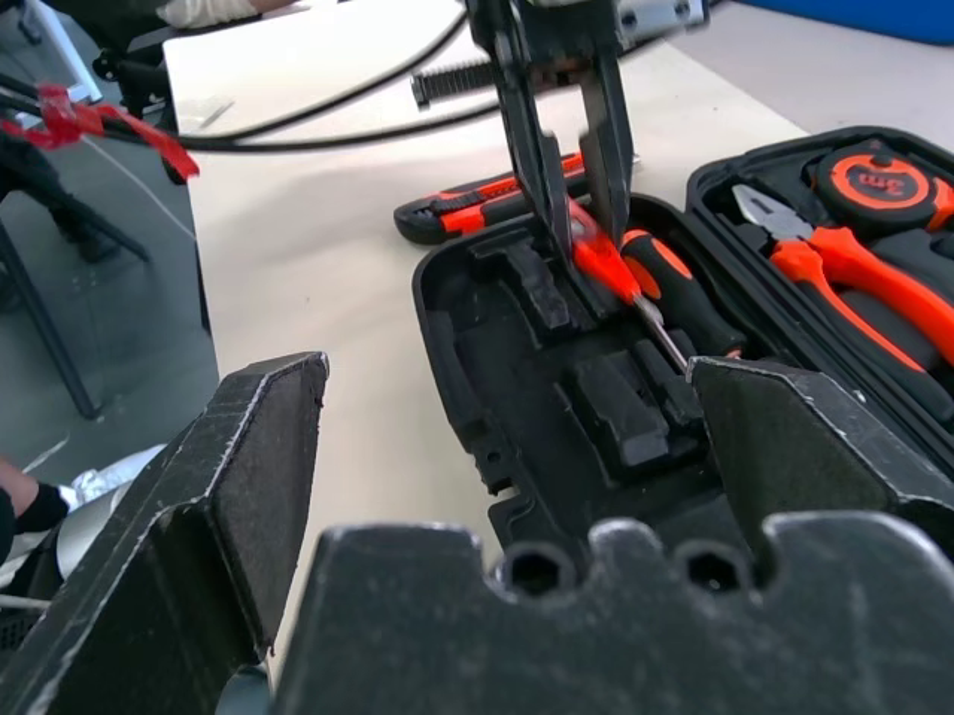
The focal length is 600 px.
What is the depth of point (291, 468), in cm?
8.1
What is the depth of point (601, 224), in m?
0.273
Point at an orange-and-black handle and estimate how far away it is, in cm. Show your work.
Pixel: (667, 282)
Edge pixels: (660, 312), (697, 282)
Span in pixels = √((697 - 660)² + (312 - 282)²) = 48 px
Physical span ≈ 2.1 cm
Depth = focal length × physical span / span in pixels = 600 × 2.1 / 48 = 26.2 cm
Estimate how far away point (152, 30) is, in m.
0.949
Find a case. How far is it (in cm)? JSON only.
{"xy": [568, 405], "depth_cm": 25.1}
